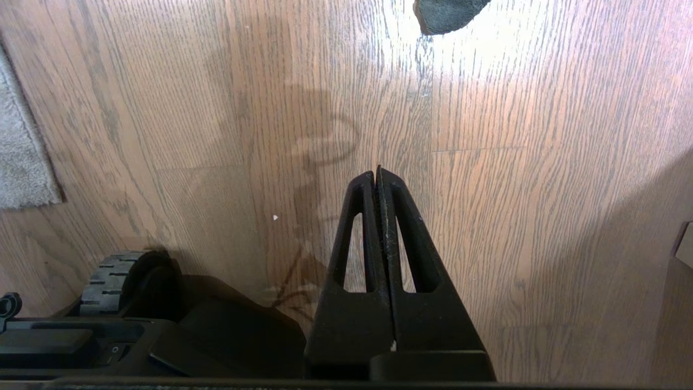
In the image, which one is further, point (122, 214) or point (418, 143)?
point (122, 214)

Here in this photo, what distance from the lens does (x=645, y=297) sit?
1.757ft

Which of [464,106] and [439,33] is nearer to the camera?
[439,33]

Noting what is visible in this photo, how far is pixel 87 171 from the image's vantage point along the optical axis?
1.606 ft

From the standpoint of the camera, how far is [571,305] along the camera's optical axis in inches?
21.56

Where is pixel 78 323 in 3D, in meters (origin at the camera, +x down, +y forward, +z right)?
(0.142, 0.368, -0.286)

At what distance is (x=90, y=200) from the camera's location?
0.508 m

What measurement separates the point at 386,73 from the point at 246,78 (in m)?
0.173

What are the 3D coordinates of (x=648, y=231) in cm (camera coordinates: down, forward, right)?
(6.0, 49.2, 43.6)

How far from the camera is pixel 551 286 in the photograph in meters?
0.536

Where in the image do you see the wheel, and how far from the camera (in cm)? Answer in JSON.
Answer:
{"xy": [116, 279], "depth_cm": 43.5}

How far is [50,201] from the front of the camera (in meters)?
0.497

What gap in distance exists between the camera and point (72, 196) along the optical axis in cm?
50.6

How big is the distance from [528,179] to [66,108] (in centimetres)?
62.2

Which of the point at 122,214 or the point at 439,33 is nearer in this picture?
the point at 439,33

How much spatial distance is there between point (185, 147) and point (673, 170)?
0.656 meters

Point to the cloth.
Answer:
(446, 13)

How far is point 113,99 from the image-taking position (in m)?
0.449

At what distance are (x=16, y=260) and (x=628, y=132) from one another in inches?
36.17
